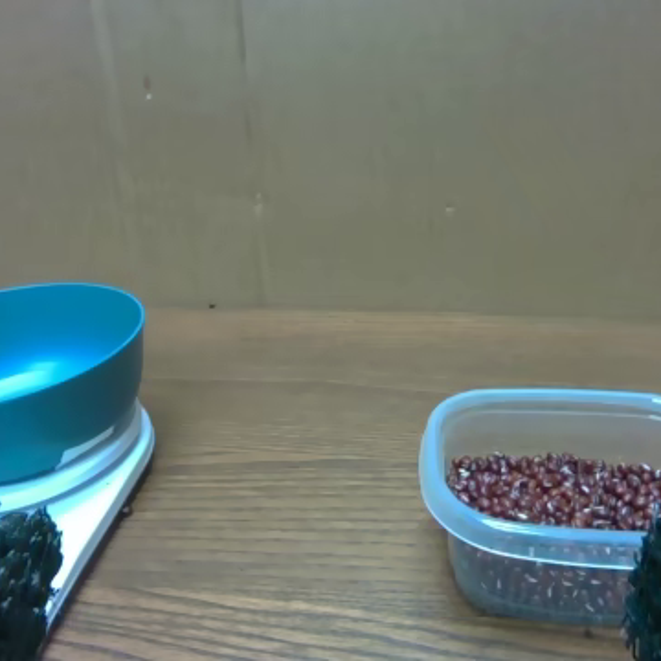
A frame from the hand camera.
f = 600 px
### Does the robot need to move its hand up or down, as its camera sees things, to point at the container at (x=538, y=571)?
down

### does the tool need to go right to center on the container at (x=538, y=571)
yes

